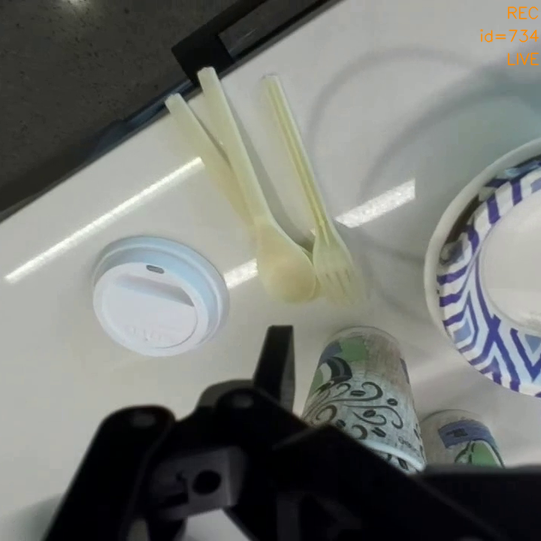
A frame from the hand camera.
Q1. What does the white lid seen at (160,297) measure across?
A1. 0.087 metres

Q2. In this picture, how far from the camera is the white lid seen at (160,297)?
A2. 0.358 metres

